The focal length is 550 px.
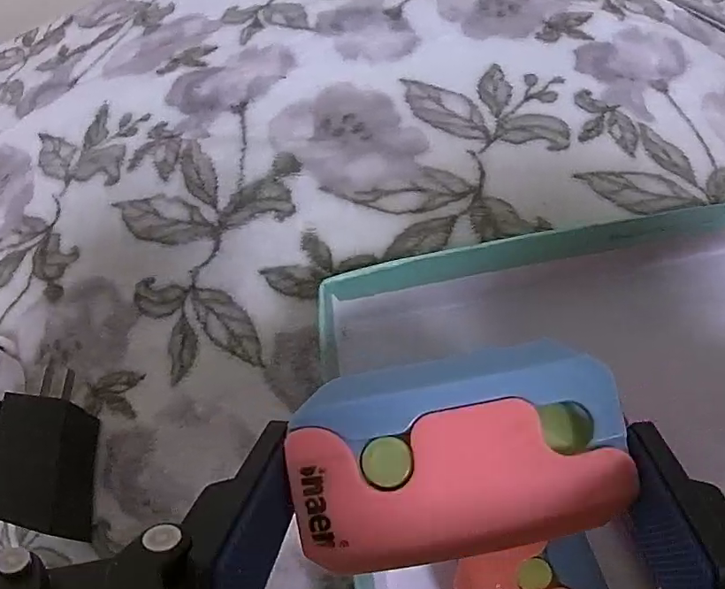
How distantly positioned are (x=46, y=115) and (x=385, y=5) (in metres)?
0.218

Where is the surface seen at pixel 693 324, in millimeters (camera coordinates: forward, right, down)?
(173, 121, 11)

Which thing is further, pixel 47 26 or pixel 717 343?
pixel 47 26

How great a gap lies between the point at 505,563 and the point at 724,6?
0.351 meters

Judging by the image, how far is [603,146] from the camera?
0.218 m

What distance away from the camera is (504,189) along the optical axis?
0.703ft

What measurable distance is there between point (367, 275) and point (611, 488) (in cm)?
10.2

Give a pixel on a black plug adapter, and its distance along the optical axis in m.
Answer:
(35,470), 0.164 m

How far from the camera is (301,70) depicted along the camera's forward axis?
0.263m

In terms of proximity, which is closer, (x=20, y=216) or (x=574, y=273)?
(x=574, y=273)

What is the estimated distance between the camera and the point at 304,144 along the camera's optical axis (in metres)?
0.239

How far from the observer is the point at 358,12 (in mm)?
281

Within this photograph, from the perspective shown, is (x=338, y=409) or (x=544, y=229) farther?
(x=544, y=229)

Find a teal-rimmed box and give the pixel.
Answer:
[583, 240]

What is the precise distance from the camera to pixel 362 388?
4.38 inches

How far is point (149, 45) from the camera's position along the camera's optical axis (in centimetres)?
29.9

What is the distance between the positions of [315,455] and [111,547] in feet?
0.422

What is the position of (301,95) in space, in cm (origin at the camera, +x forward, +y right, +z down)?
(25.4, -3.2, -9.7)

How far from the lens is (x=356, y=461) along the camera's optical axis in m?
0.103

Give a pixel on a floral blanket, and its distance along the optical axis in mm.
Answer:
[248, 125], 250 mm
